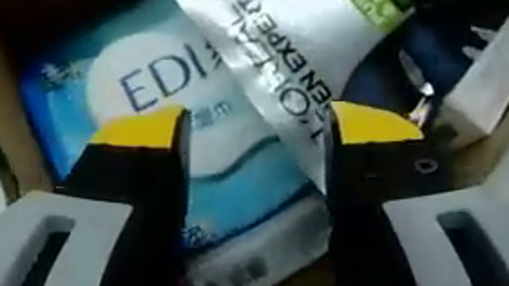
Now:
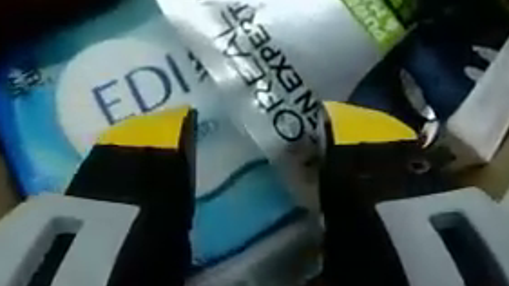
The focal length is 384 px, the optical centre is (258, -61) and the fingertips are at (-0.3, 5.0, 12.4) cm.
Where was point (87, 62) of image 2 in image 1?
[113, 55]
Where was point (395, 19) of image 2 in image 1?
[392, 4]
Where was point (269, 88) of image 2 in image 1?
[277, 69]
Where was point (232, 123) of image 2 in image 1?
[246, 103]
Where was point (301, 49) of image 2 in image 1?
[305, 35]
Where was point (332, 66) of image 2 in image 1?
[333, 48]
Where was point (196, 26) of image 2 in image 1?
[212, 17]
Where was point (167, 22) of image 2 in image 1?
[185, 15]
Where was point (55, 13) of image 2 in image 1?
[84, 12]
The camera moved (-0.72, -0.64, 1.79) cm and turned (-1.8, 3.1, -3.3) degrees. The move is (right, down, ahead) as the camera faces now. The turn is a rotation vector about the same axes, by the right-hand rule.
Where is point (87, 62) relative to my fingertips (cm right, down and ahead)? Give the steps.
Same point in image 1: (113, 55)
Lens distortion: too large to triangulate
Estimated depth ≈ 13.5 cm
Right of the camera ≈ -6.7 cm
Down from the camera ≈ 4.9 cm
Offset = (right, down, depth) - fingertips = (-6.7, 4.9, 13.5) - (-0.3, 5.0, 12.4) = (-6.4, -0.1, 1.1) cm
Between the fingers? no
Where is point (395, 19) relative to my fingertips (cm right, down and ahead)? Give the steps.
Same point in image 1: (392, 4)
Lens distortion: small
With the camera's turn undone = (392, 4) rotated by (1.8, -3.1, 3.3) degrees = (365, -2)
Parallax in x = 365 - 395 = -30 px
Pixels from centre = 365 - 258 = 107 px
Depth = (focal length × move right - pixels from centre × move ahead) / parallax = (384 × (-0.72) - 107 × 1.79) / (-30) = (-276.48 - 191.53) / (-30) = -468.01 / (-30) = 15.6 cm
Right of the camera ≈ 5.9 cm
Down from the camera ≈ 3.5 cm
Offset = (right, down, depth) - fingertips = (5.9, 3.5, 15.6) - (-0.3, 5.0, 12.4) = (6.2, -1.5, 3.2) cm
Between the fingers? no
